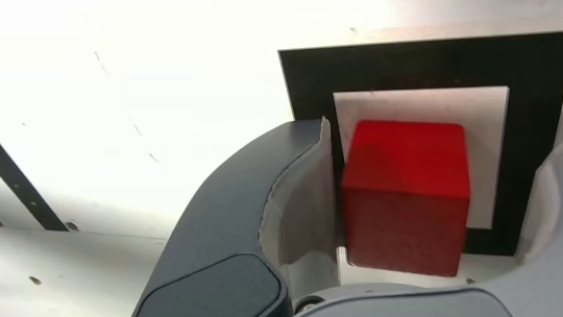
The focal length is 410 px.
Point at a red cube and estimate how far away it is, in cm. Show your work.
Pixel: (406, 178)
Endpoints: (342, 194), (469, 201)
Size in pixels = sqrt((469 - 342)**2 + (201 - 194)**2) = 127 px
Real size ~ 3.9 cm
Depth = focal length * real size / size in pixels = 410 * 3.9 / 127 = 12.6 cm
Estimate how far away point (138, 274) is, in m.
0.273
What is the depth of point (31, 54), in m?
0.174
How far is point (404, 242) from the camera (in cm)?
13.4
